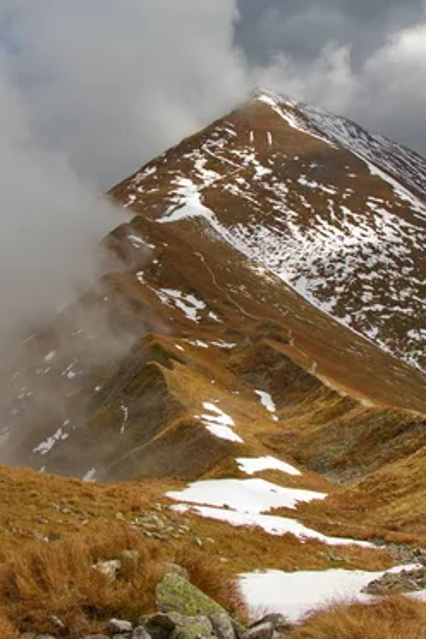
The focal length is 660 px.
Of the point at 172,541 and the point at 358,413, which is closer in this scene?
the point at 172,541

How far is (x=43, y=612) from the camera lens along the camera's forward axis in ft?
33.5

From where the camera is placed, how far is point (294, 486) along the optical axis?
4528cm

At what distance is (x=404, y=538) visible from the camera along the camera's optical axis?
96.6ft

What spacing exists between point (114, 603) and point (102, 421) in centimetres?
6680

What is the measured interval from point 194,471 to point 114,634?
40714 millimetres

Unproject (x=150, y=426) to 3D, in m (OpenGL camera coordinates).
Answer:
(-6.13, -10.54, -65.60)

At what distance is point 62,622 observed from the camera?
33.0 feet

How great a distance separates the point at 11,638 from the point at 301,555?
54.9 feet

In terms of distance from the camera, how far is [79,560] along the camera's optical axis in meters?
11.1

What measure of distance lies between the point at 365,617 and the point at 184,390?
207ft

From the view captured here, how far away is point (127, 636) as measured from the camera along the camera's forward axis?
9.97 metres

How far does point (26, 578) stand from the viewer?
35.4 feet

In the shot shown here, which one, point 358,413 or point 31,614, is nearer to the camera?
point 31,614

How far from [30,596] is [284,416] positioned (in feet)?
229

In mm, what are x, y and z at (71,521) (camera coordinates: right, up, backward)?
(-4498, -6407, -21579)

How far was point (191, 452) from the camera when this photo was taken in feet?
175

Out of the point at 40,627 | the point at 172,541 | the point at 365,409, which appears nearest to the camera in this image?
the point at 40,627

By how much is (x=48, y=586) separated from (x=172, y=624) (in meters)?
2.12

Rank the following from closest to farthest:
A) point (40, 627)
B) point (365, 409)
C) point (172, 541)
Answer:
1. point (40, 627)
2. point (172, 541)
3. point (365, 409)

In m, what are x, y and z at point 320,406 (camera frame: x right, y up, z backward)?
(12.07, -9.83, -75.53)

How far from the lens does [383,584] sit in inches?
721
